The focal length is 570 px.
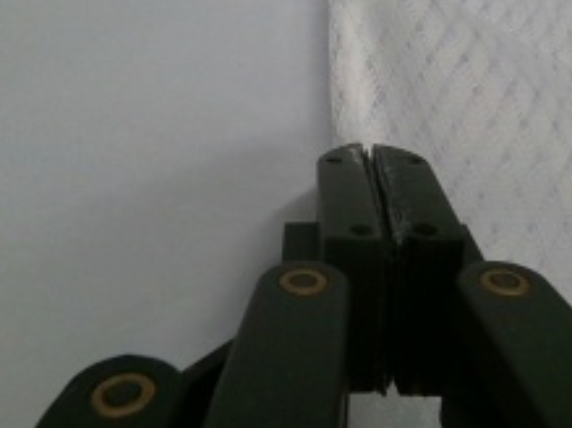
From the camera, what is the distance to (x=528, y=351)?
0.06 metres

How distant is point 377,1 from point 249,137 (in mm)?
41

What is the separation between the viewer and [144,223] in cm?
10.4

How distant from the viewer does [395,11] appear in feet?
0.40

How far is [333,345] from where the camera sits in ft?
0.20

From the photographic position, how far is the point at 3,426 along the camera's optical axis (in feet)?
0.30

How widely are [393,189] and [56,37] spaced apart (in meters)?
0.07

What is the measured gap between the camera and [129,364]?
2.52 inches

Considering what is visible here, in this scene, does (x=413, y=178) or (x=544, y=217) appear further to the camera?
(x=544, y=217)

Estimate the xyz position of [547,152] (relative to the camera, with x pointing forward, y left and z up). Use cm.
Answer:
(13.3, -6.3, 1.5)

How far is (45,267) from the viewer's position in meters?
0.10

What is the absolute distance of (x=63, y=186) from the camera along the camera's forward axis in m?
0.10

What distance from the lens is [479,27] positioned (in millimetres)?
135

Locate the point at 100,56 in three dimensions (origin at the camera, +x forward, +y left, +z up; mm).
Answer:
(108, 35, 30)

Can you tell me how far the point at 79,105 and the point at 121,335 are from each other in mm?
42

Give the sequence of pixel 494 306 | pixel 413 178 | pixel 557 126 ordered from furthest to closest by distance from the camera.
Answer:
pixel 557 126 → pixel 413 178 → pixel 494 306

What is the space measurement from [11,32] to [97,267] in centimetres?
4.6

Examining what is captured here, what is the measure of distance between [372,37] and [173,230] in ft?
0.18

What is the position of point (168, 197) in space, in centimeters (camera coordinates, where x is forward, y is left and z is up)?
(10.6, 2.2, 0.3)

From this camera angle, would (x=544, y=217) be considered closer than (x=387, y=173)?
No

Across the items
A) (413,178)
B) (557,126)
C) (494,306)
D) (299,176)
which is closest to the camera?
(494,306)

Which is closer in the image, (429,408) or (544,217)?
(429,408)

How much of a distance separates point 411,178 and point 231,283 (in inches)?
1.52
